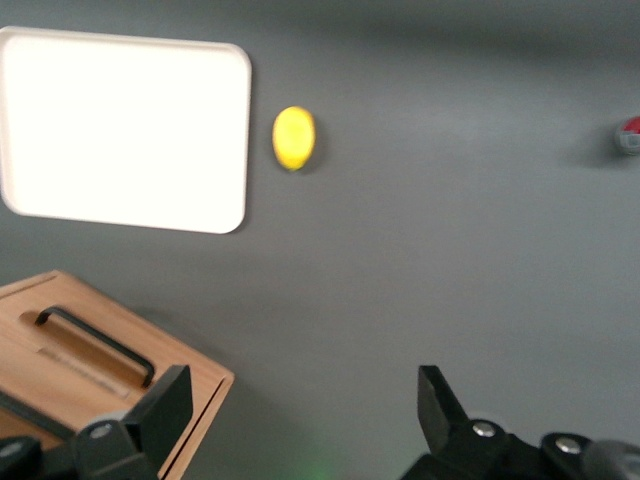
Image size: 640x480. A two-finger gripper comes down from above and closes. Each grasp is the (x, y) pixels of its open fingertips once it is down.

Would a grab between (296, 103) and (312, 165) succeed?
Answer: Yes

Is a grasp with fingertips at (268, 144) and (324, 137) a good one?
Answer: Yes

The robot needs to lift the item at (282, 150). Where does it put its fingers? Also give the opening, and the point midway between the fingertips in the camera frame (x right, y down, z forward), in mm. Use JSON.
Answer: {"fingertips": [[269, 139], [321, 140]], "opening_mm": 75, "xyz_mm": [-42, -144, 553]}

